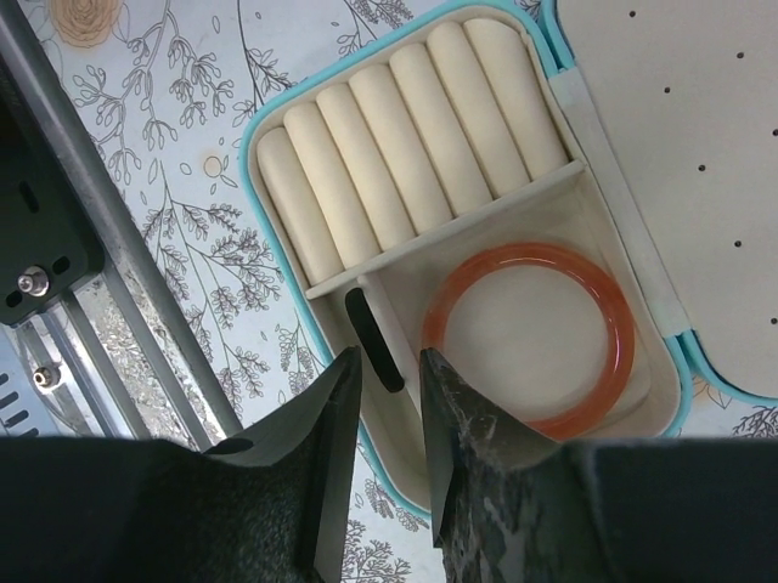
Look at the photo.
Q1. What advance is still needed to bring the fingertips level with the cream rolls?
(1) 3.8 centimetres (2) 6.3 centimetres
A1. 2

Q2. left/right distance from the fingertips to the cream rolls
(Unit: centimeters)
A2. 0.3 centimetres right.

